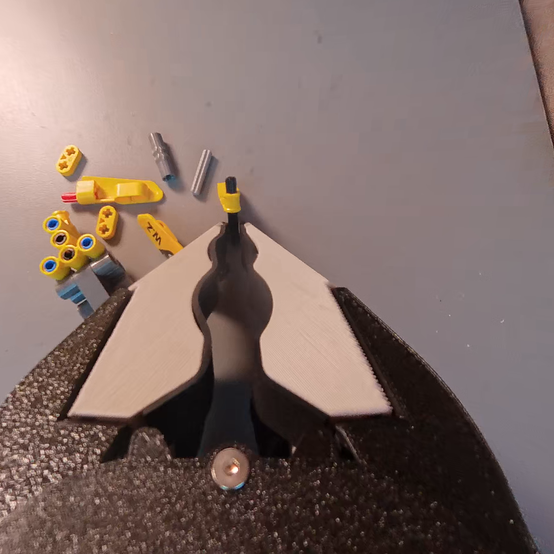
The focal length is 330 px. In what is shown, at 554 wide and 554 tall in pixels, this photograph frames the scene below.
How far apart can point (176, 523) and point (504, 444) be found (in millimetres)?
150

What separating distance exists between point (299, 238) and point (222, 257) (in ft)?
0.165

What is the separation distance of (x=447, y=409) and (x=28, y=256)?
0.168 metres

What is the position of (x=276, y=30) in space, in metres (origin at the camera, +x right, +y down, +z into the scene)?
(-0.001, -0.138, 0.176)

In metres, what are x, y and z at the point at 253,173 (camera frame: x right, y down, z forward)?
(-0.013, -0.052, 0.159)

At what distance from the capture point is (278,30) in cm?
17.6

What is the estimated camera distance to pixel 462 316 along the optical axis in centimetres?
15.7

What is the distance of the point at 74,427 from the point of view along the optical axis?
5.9 centimetres

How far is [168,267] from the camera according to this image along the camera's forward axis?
0.103 m

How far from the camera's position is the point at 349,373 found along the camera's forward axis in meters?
0.076

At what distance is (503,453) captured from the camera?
0.485 feet

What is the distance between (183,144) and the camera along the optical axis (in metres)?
0.158

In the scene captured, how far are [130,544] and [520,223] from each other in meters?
0.193

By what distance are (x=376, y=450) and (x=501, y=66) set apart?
0.215 meters

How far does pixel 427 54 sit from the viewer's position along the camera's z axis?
18.2cm

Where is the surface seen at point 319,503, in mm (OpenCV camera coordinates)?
(6, 33, 51)

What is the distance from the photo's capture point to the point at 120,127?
0.156m
